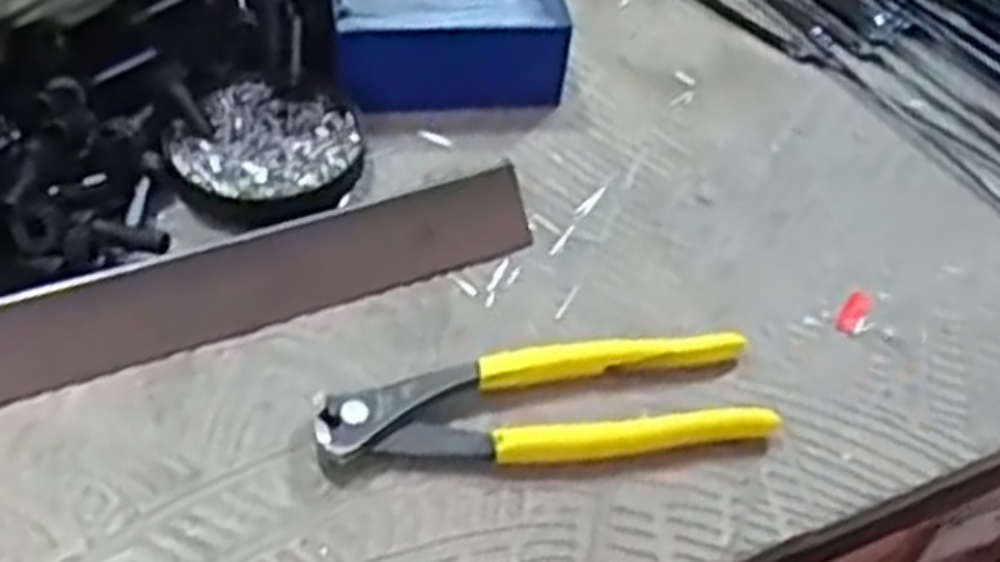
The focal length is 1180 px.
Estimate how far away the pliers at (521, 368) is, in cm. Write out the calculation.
Edges: (327, 456), (776, 412)
Actual size across the view ≈ 16.2 cm
Size in the image = √((776 - 327)² + (456 - 412)²) = 451 px
Distance = focal length × actual size / size in the image = 1180 × 16.2 / 451 = 42.4 cm
